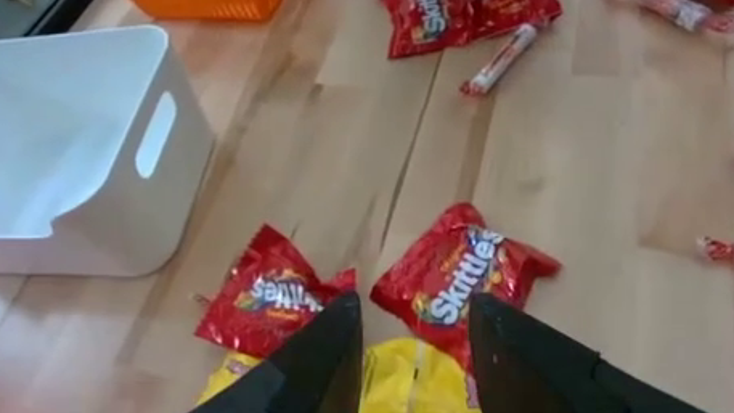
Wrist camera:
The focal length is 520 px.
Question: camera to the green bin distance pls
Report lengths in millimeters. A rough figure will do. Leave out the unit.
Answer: not in frame

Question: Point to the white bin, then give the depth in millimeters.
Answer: (12,155), 389 mm

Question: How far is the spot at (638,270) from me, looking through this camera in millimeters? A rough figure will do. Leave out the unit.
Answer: 259

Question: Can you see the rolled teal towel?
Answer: no

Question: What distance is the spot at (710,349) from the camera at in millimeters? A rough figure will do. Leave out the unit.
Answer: 231

